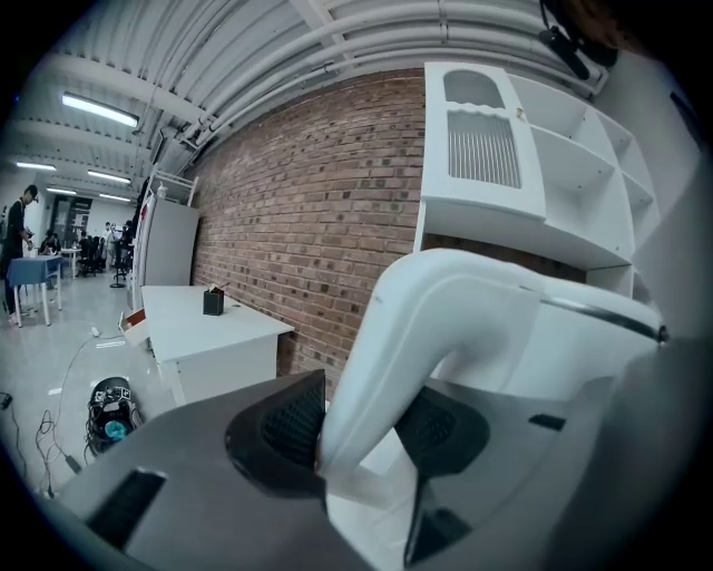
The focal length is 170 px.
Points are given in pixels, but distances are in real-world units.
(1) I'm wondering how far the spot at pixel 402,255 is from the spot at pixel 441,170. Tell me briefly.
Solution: Straight line: 392 mm.
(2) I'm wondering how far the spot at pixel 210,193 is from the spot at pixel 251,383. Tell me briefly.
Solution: Straight line: 2117 mm.
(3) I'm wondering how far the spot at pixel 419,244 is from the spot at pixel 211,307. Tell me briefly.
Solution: Straight line: 1002 mm.
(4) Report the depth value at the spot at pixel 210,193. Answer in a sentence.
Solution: Its depth is about 1450 mm.
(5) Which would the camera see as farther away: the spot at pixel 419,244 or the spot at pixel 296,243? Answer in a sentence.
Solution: The spot at pixel 296,243, it's more distant.
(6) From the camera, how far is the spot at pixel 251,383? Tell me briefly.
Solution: Close to 657 mm.
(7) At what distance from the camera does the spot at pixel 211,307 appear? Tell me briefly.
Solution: Estimated at 730 mm.
